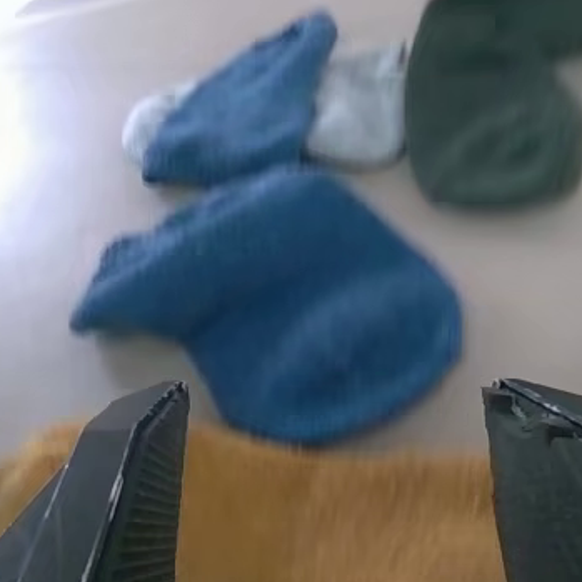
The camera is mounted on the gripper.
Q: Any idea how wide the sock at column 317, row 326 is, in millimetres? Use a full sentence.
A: The width across the sock at column 317, row 326 works out to 85 mm.
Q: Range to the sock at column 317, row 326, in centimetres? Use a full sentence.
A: The distance between the lens and the sock at column 317, row 326 is 19.8 cm.
